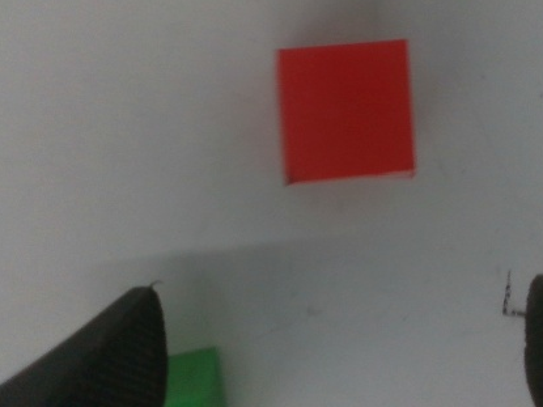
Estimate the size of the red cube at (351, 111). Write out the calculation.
Physical size ≈ 5.0 cm
Edge pixels: (278, 116), (413, 107)
Apparent size = sqrt((413 - 278)^2 + (116 - 107)^2) = 135 px
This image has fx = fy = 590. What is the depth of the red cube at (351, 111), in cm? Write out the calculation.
Distance = focal length * physical size / apparent size = 590 * 5.0 / 135 = 21.9 cm
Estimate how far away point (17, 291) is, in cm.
26.3
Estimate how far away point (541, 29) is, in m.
0.275
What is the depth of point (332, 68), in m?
0.218
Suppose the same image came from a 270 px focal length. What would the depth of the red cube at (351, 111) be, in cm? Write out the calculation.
Distance = focal length * physical size / apparent size = 270 * 5.0 / 135 = 10.0 cm
